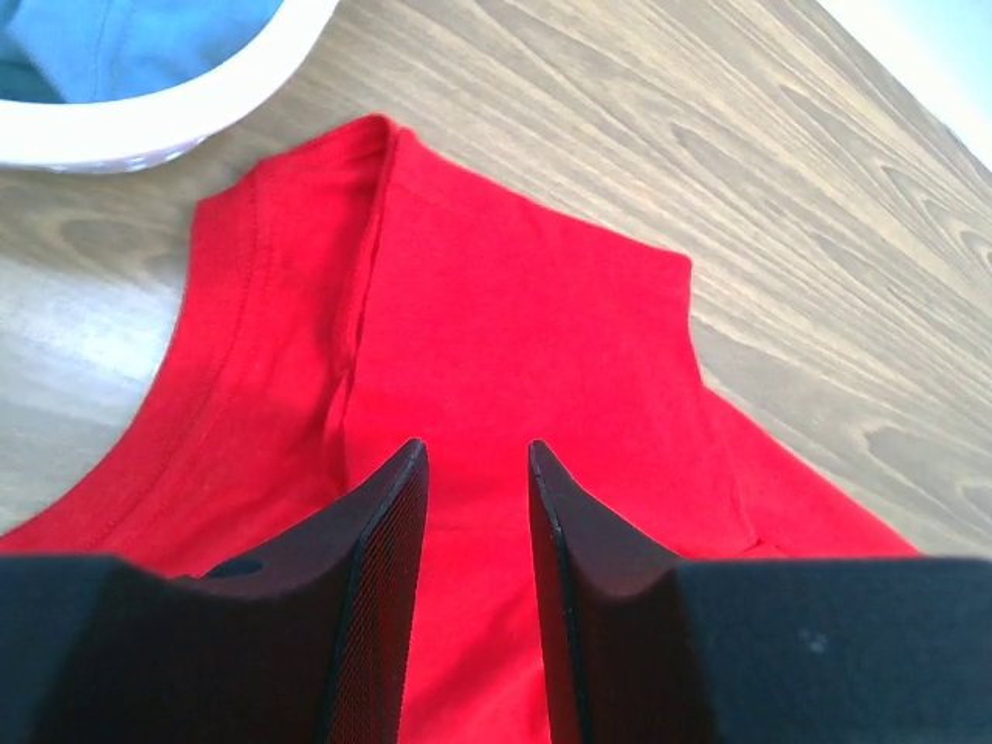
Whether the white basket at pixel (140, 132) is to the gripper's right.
No
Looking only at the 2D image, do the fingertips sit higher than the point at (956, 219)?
No
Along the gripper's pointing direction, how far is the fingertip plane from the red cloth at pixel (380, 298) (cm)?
Approximately 9.3 cm
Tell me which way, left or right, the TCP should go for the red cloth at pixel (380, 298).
Left
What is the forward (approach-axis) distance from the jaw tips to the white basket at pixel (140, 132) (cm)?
Approximately 4.5 cm
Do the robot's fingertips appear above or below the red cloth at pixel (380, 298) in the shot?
Below
